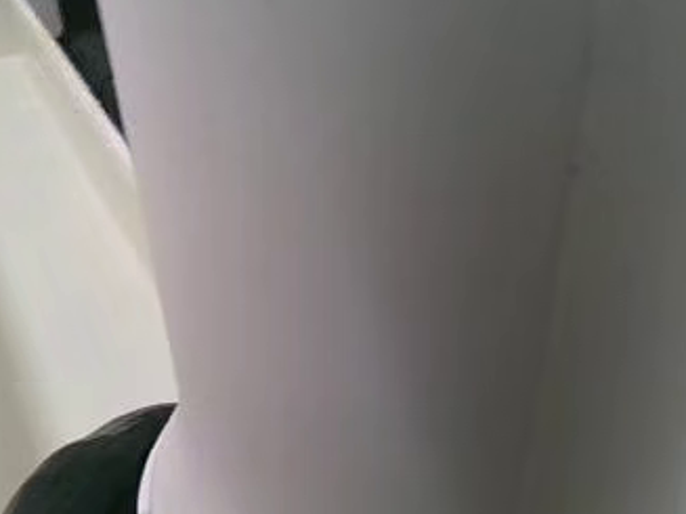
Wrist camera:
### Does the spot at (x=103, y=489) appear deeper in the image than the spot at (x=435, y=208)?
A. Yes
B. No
A. Yes

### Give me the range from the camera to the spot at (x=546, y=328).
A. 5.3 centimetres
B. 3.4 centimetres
A. 5.3 centimetres

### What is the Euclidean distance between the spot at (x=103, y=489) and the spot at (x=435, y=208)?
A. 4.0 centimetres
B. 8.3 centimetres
A. 4.0 centimetres

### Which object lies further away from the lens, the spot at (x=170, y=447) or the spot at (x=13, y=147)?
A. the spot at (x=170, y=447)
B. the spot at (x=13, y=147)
B. the spot at (x=13, y=147)

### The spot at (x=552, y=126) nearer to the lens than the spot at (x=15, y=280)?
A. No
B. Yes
B. Yes

